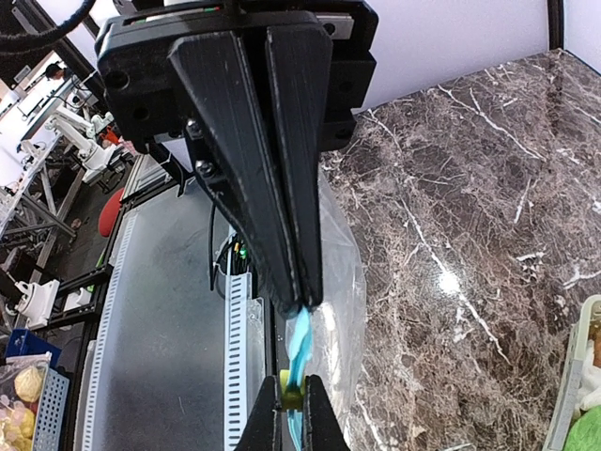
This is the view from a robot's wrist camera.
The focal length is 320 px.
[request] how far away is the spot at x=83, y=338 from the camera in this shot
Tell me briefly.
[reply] Depth: 63.7cm.
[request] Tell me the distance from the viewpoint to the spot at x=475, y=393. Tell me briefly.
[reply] Somewhere near 27.7cm.
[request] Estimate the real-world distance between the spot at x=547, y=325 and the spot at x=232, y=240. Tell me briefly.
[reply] Around 51.0cm.
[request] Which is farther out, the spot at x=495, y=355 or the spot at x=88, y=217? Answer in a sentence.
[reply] The spot at x=88, y=217 is farther.
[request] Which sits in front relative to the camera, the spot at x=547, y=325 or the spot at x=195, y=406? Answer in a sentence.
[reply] The spot at x=547, y=325 is closer.
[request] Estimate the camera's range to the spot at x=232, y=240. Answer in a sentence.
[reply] Its depth is about 58.1cm.
